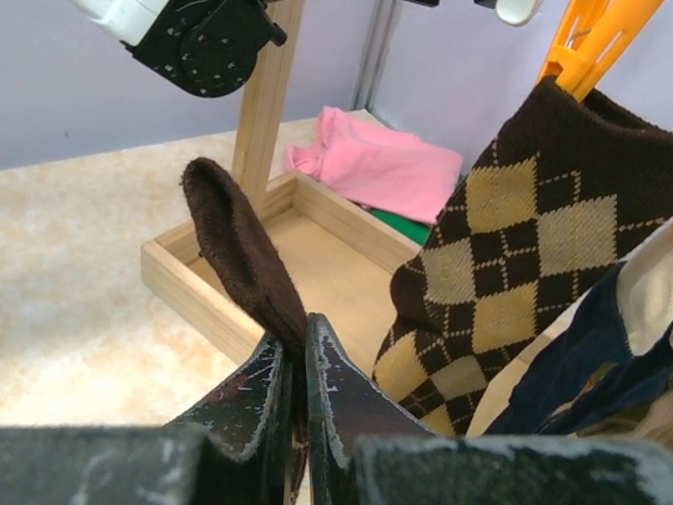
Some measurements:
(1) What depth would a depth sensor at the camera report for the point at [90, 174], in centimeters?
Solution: 67.0 centimeters.
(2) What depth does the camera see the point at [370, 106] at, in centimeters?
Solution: 99.2 centimeters.
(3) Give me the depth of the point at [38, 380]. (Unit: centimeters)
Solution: 45.3 centimeters.
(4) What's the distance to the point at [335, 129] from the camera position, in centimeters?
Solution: 79.6 centimeters.
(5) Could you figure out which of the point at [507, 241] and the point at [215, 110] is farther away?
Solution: The point at [215, 110].
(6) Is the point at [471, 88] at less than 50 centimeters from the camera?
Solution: No.
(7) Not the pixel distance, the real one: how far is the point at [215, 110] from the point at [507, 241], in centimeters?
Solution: 68.8 centimeters.
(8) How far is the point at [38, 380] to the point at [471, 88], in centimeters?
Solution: 68.6 centimeters.
